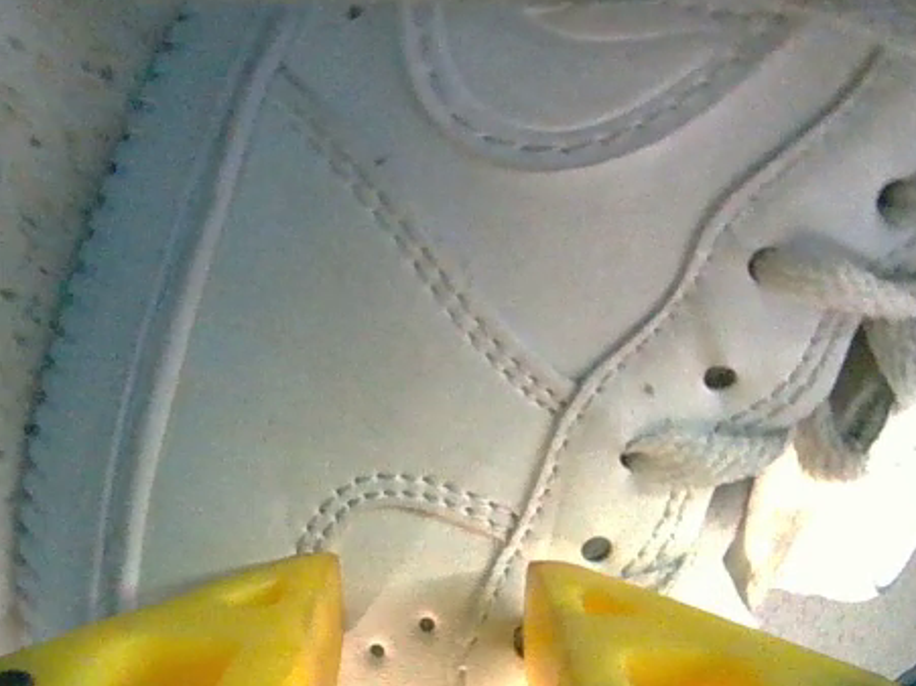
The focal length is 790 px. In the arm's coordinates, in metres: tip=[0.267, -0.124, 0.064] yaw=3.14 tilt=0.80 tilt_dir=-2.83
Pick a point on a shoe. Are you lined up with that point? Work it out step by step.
Shoe: at (447, 291)
Where the gripper would land if lowered straight down: (415, 590)
Gap right in the picture: about 0.005 m
Gap up in the picture: about 0.036 m
Picture right, in the arm's axes = (cos(yaw), sin(yaw)) = (cos(3.14), sin(3.14)) = (-1.000, 0.002)
Picture up, in the arm's axes = (-sin(yaw), cos(yaw)) = (-0.002, -1.000)
Move = gap right * picture right + gap up * picture up = 0.005 * (-1.000, 0.002) + 0.036 * (-0.002, -1.000) = (-0.005, -0.036) m
New position = tip + move = (0.267, -0.124) + (-0.005, -0.036) = (0.262, -0.160) m
Length of the move = sqrt((-0.005)^2 + (-0.036)^2) = 0.036 m
Lined up (within 0.02 m)? 0.036 >= 0.02, so no
